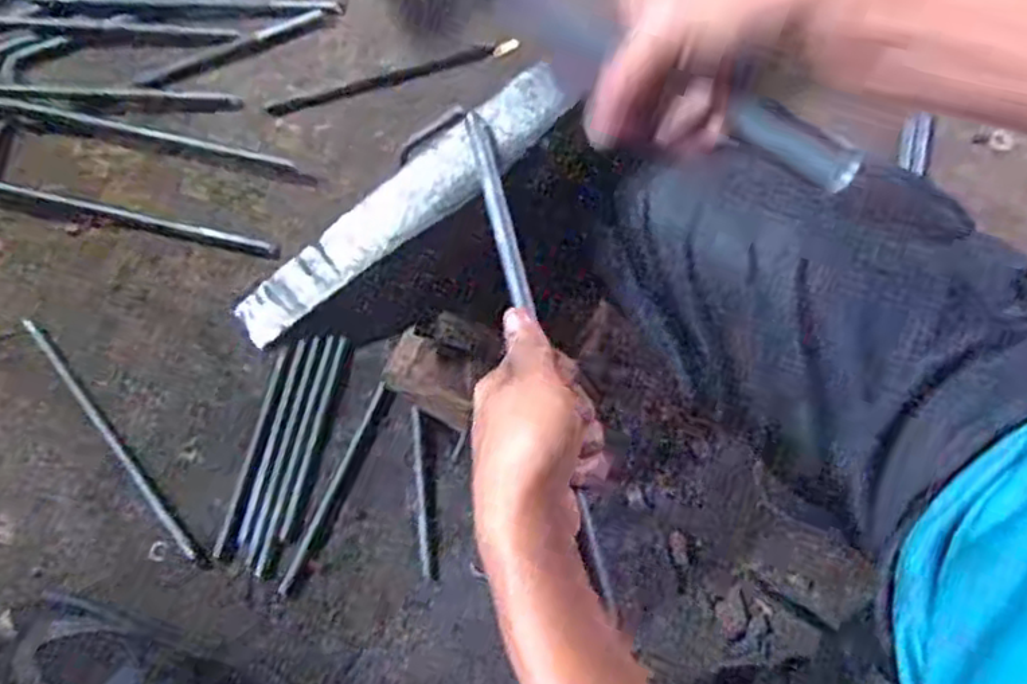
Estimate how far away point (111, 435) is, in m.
0.781
